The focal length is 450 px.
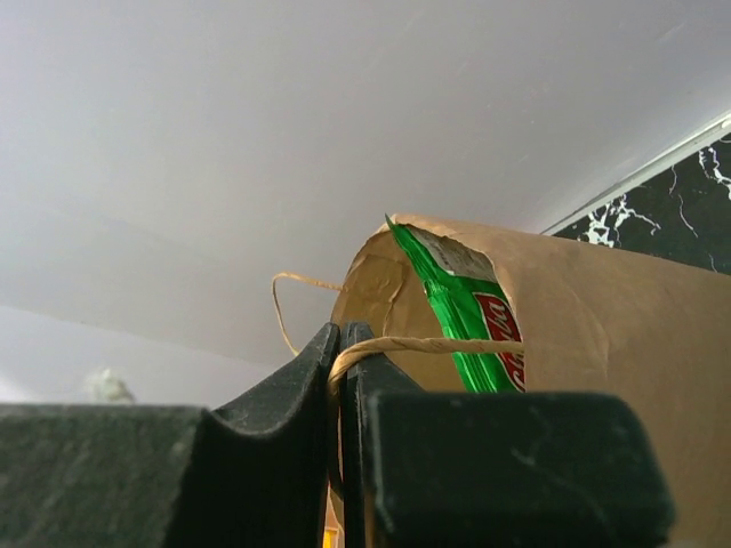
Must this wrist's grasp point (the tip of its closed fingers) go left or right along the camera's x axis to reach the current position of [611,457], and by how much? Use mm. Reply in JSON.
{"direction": "right", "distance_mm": 26}

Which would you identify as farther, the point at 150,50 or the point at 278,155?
the point at 278,155

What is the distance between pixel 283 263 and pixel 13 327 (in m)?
0.632

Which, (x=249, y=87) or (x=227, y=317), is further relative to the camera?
(x=227, y=317)

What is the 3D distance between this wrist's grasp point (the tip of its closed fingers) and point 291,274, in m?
0.611

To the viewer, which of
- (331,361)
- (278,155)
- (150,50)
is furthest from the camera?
(278,155)

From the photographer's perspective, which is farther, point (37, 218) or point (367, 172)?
point (37, 218)

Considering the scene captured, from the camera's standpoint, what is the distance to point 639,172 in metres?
0.503

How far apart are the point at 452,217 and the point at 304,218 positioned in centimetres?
20.9

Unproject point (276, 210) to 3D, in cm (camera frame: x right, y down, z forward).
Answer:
(-12.6, -9.6, 63.5)

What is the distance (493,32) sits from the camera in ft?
1.322

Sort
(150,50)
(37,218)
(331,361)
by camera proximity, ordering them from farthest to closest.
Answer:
(37,218)
(150,50)
(331,361)

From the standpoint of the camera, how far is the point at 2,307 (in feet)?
3.099

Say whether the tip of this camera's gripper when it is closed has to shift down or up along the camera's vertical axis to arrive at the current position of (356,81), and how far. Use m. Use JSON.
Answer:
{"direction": "up", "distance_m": 0.217}

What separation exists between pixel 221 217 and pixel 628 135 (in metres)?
0.532

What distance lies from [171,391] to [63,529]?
1117mm

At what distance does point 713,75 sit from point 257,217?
0.548 metres

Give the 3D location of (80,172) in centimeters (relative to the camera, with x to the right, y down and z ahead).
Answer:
(-38.2, -14.1, 59.4)

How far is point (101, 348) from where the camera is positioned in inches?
38.82

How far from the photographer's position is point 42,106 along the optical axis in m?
0.504

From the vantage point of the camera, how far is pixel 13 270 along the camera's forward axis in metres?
0.821

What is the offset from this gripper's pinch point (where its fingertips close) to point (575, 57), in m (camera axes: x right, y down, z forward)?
(0.204, -0.224, 0.267)

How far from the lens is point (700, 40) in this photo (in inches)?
15.59

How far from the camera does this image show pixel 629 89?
0.439 metres

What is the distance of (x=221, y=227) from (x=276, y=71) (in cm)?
29.3

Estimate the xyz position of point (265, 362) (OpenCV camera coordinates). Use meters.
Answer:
(-0.257, 0.215, 1.145)

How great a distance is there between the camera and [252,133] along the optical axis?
52.1cm
